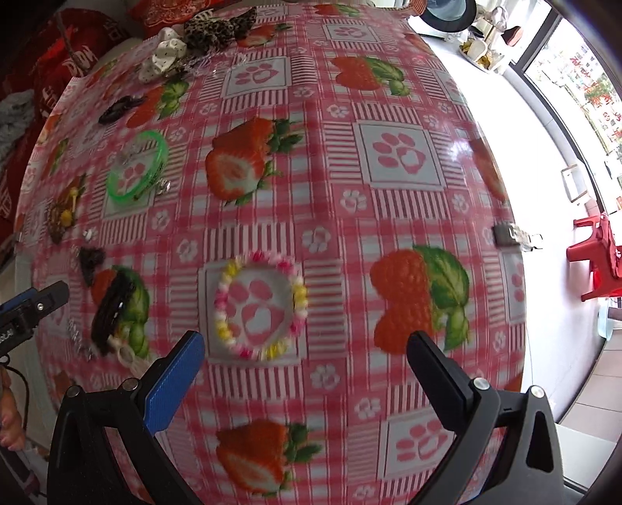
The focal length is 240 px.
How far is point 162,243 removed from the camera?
0.17 metres

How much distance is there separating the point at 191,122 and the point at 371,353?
260mm

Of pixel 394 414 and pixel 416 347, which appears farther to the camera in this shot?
pixel 394 414

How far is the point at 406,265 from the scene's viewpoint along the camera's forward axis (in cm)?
16.0

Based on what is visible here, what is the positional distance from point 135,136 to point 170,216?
13.4cm

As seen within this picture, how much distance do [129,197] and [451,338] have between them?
286mm

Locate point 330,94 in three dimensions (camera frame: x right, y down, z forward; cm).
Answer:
(2.5, -16.5, 18.8)

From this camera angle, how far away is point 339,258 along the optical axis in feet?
0.53

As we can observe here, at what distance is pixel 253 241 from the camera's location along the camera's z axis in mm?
164

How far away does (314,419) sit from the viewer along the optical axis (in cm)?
14.4

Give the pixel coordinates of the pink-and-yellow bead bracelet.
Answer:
(261,307)

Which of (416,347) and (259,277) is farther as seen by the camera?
(259,277)

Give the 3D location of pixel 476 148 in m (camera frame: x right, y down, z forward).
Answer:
(0.178, -0.121, 0.179)

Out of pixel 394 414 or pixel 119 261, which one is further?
pixel 119 261

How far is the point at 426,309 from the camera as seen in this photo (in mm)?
155

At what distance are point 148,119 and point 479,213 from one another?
35.8cm

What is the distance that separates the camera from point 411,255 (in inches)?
6.35

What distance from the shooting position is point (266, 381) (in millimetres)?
149
